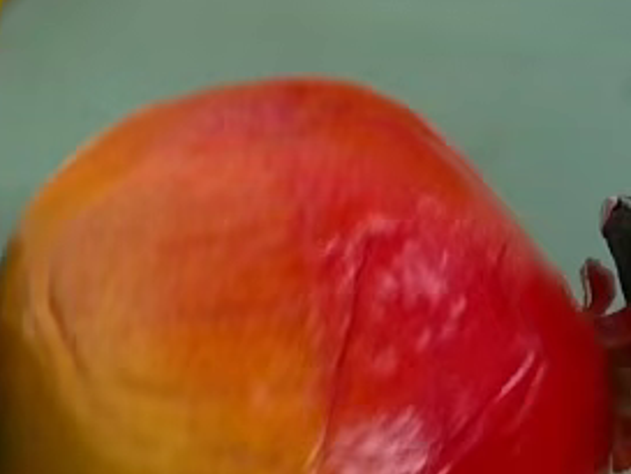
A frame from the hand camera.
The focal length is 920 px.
1. Which has the lower depth value, the spot at pixel (389, 452) or the spot at pixel (622, 357)?
spot at pixel (389, 452)
2. i need the depth for the spot at pixel (516, 391)
Use inches. No need to be exact. Digits only.
3
3. From the camera, how far is the spot at pixel (132, 68), in inches? No need to be exact. Digits only.
6
4. The spot at pixel (299, 260) — depth, in inches? No need to be exact. Digits only.
3
5. Using depth, how far is the spot at pixel (389, 452) from the spot at pixel (132, 68), in inches? No need to be exact. Digits only.
4
6. Compute the depth of the spot at pixel (112, 368) in camera coordinates. Use inches. No need to be exact. Digits only.
3
7. How far is the spot at pixel (257, 128) from me, looking through this camera, in inches? No need to be exact. Digits only.
3
